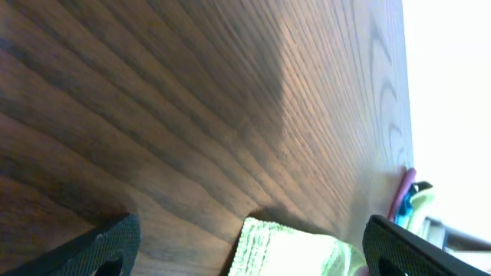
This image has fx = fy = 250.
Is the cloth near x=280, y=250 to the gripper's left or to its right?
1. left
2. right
2
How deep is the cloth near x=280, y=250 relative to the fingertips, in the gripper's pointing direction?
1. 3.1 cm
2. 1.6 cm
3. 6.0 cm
3
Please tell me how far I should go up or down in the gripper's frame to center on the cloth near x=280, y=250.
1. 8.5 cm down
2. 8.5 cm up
1
